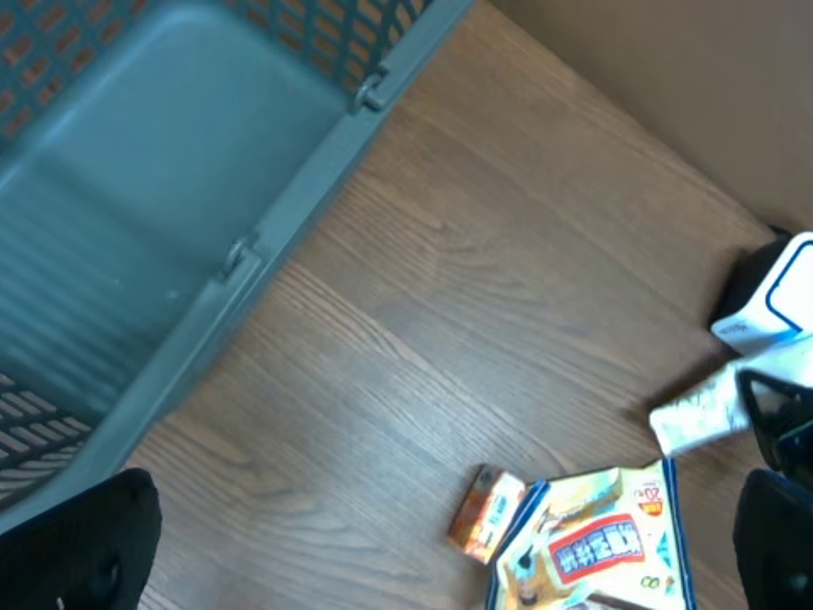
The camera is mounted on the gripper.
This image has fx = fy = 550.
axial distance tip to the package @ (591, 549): 10.6 inches
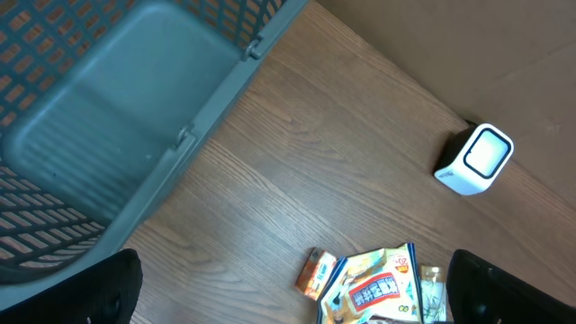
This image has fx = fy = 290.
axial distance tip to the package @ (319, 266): 11.2 inches
